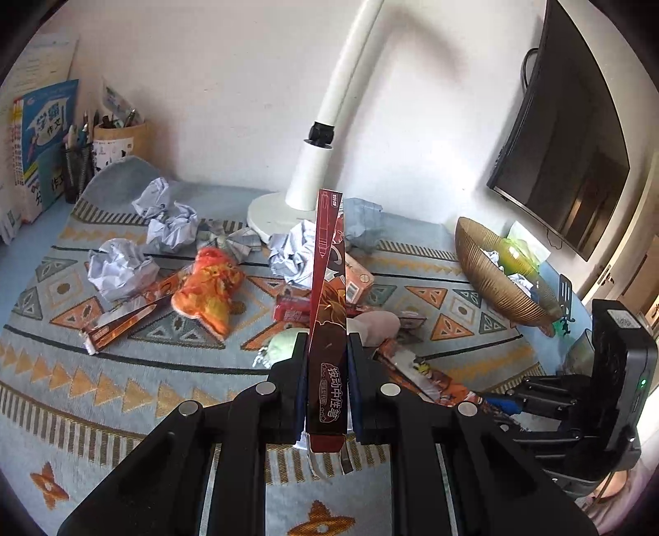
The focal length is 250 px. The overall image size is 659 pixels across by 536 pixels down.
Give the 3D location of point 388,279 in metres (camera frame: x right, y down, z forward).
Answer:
(0.085, 0.005, 0.343)

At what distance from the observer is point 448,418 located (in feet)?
0.22

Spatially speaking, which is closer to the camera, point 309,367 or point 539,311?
point 309,367

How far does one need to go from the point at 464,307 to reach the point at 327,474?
1.023 feet

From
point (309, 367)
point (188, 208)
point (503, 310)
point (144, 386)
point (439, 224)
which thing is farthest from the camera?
point (439, 224)

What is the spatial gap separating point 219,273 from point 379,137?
361 millimetres

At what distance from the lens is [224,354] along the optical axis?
0.628ft

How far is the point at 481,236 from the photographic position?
1.538 ft

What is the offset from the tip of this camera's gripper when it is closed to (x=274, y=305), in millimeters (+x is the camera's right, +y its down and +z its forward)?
(-52, -5, 119)

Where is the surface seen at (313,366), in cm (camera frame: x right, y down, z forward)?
(-0.5, 3.8, 10.0)

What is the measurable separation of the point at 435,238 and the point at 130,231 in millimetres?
549

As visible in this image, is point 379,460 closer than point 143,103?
Yes

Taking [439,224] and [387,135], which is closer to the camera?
[387,135]

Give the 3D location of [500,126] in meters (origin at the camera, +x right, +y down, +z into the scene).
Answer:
(0.390, -0.335, 0.395)

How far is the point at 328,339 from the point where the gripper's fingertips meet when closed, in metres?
0.02

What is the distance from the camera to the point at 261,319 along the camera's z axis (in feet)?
0.76

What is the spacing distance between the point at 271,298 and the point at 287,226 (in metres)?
0.12

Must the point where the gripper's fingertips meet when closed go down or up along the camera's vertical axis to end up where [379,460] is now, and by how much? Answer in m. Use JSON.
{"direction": "down", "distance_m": 0.109}

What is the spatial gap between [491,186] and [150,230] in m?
0.55

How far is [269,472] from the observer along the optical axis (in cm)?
12.9

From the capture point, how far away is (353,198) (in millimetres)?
341

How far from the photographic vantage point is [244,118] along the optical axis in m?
0.34

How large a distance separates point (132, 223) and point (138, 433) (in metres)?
0.28

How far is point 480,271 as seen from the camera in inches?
13.64

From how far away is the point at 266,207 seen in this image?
0.36 m

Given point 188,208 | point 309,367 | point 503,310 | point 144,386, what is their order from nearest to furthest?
point 309,367
point 144,386
point 188,208
point 503,310

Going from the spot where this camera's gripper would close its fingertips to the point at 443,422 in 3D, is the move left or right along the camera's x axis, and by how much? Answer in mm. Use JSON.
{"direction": "right", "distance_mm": 38}
